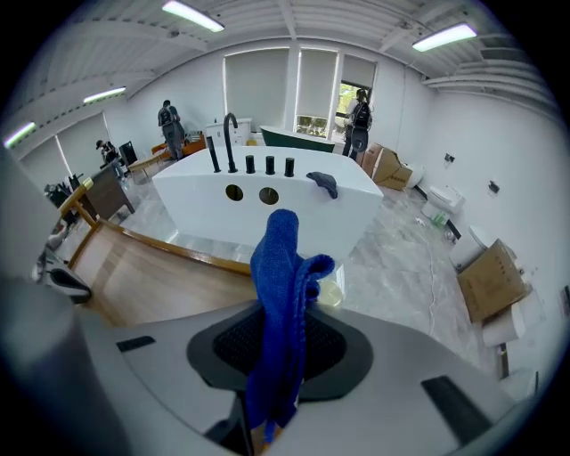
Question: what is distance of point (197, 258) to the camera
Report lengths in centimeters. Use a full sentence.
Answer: From where the picture was taken, point (197, 258) is about 15.9 centimeters away.

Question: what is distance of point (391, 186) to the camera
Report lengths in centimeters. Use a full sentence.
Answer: From where the picture was taken, point (391, 186) is about 207.2 centimeters away.

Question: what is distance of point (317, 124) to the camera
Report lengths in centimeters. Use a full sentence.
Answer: From where the picture was taken, point (317, 124) is about 264.1 centimeters away.

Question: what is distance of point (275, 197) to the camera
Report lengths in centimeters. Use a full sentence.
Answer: From where the picture was taken, point (275, 197) is about 70.0 centimeters away.

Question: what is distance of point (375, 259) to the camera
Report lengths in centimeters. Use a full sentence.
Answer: From where the picture was taken, point (375, 259) is about 99.2 centimeters away.

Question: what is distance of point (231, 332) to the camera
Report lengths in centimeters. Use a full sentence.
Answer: From where the picture was taken, point (231, 332) is about 6.2 centimeters away.

